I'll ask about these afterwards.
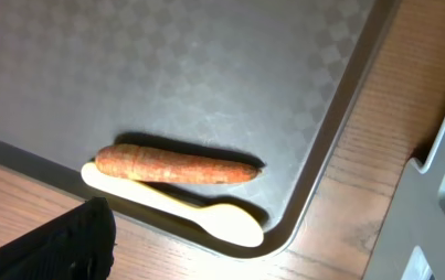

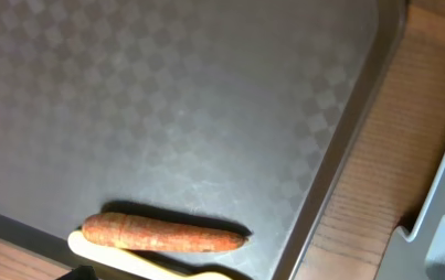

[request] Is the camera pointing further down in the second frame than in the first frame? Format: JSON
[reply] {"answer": "no"}
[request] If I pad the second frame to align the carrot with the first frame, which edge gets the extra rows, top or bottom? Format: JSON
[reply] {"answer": "bottom"}
